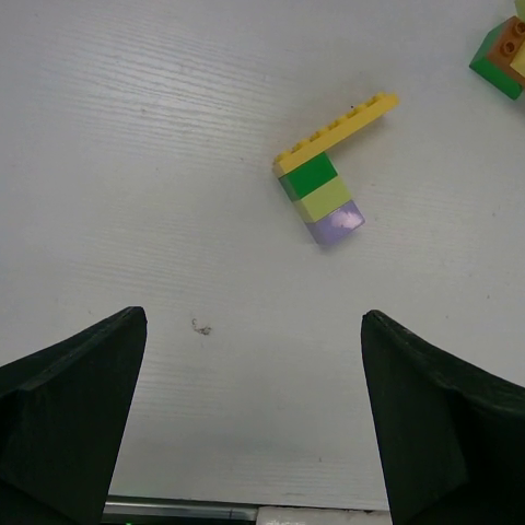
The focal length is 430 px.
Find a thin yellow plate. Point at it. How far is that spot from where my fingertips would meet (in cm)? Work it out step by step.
Where the fingertips would meet: at (249, 318), depth ≈ 14.9 cm
Thin yellow plate: at (336, 132), depth ≈ 28.8 cm
Forward = object depth − fingertip depth = 28.8 − 14.9 = 13.9 cm
Right of the fingertips ≈ 5.3 cm
Down from the fingertips ≈ -10.9 cm
Straight-line distance = √(forward² + right² + down²) = √(13.9² + 5.3² + (-10.9)²) = 18.4 cm
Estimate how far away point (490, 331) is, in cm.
35.3
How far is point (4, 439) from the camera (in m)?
0.070
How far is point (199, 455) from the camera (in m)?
0.329
